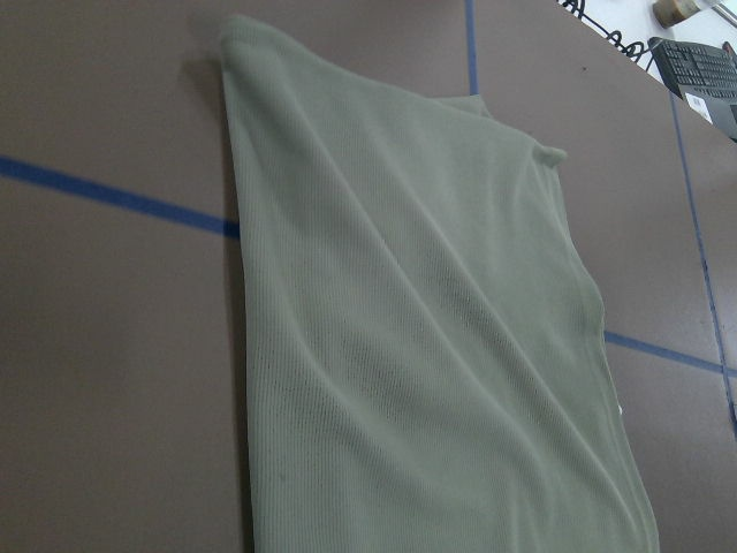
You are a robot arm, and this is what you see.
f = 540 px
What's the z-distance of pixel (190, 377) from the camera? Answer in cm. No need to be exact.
26 cm
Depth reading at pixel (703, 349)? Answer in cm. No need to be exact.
59 cm
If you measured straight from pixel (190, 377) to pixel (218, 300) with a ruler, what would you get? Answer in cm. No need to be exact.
4 cm
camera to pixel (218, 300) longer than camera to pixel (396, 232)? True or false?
false
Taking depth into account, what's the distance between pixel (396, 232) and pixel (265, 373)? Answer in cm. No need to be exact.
14 cm
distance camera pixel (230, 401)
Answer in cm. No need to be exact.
27 cm
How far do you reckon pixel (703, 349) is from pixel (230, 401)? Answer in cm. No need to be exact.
54 cm
